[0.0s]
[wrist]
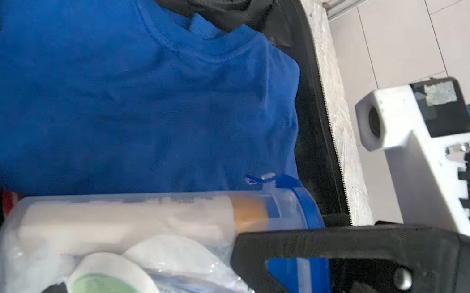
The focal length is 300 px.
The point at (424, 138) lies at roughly 16.3 cm from the camera.
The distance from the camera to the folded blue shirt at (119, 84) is 21.0 cm.
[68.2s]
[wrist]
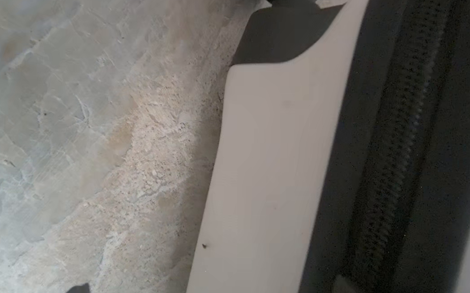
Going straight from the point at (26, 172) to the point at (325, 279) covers 13.0 cm.
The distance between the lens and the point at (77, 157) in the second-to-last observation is 18.1 cm.
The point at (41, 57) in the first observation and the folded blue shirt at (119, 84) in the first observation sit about 5.2 cm from each other.
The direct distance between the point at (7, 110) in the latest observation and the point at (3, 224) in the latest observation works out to 4.8 cm.
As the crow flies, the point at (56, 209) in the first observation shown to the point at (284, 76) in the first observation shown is 24.2 cm.
